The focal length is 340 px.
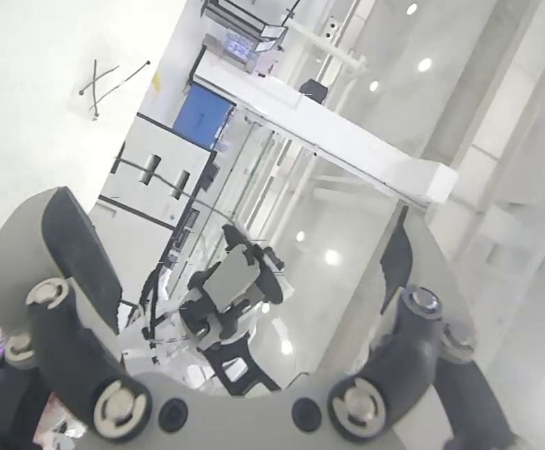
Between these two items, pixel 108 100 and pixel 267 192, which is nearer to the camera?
pixel 108 100

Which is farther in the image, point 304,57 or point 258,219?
point 258,219

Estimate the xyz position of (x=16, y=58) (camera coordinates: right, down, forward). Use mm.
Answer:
(-198, -128, 211)

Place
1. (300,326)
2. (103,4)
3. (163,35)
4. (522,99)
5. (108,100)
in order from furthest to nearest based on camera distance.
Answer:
(300,326)
(522,99)
(163,35)
(108,100)
(103,4)

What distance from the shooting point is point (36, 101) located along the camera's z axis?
0.26m

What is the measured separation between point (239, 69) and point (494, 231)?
3550mm

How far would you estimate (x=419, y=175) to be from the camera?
13.061 feet

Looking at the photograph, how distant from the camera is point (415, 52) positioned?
5.06 m

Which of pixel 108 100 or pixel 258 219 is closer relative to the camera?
pixel 108 100

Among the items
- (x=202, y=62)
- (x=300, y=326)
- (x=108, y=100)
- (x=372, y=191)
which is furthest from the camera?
(x=300, y=326)

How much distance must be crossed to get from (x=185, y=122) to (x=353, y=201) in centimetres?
293.4

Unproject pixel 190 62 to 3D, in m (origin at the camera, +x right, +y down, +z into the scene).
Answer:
(-1.021, -2.035, 3.650)

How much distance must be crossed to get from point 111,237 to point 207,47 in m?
3.28

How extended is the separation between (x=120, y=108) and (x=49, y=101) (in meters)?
0.25

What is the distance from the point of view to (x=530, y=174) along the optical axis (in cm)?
383.6

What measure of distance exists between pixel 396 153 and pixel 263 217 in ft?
9.41

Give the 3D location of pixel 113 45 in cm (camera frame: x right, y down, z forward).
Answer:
(-21.0, -23.5, 37.0)

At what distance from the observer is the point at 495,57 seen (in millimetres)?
4305

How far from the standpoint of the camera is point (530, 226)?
3.67 metres

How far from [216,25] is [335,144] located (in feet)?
6.78

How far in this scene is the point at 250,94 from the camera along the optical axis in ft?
12.21

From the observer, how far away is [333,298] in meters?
5.17

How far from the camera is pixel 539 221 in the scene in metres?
3.62
